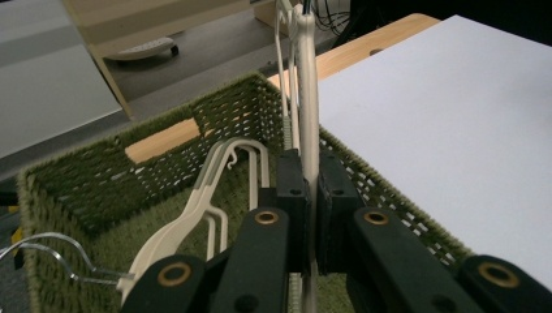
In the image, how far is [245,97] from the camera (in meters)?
0.35

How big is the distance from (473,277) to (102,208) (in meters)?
0.36

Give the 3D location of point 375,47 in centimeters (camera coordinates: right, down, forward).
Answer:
(22.3, -24.5, 63.3)

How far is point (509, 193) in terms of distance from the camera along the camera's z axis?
35.2 centimetres

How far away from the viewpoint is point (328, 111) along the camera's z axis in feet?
1.54

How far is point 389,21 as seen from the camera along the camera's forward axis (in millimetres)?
1424

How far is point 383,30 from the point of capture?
68.4cm

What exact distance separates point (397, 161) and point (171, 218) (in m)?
0.31

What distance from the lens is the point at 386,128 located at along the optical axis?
438mm

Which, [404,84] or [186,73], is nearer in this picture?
[404,84]

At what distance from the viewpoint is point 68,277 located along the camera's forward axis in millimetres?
235

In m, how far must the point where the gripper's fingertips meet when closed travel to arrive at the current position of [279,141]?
0.26

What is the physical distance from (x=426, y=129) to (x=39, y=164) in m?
0.48

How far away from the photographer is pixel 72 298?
22.5 centimetres

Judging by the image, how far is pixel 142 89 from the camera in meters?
1.58

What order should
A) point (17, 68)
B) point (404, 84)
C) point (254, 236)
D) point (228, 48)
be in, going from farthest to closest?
point (228, 48) > point (17, 68) > point (404, 84) > point (254, 236)

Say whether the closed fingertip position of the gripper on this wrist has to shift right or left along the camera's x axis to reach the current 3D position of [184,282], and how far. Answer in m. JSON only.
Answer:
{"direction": "left", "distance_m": 0.027}

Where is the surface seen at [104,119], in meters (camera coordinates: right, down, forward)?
(-0.818, -0.178, 1.339)

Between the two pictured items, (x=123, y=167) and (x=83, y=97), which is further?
(x=83, y=97)

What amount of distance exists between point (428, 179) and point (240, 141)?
10.04 inches

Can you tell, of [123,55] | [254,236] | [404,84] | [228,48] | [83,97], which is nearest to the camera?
[254,236]

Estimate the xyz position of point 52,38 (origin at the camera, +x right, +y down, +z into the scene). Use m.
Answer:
(-0.831, -0.439, 1.041)

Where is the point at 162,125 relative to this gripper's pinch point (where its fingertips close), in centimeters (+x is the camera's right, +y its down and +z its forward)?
(-13.2, -4.0, 18.8)

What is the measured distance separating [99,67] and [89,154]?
45.45 inches

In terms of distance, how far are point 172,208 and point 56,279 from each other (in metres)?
0.15

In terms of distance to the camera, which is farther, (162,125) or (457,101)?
(457,101)

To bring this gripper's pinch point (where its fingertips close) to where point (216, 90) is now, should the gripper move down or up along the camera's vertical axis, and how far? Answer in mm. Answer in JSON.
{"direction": "up", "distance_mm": 83}
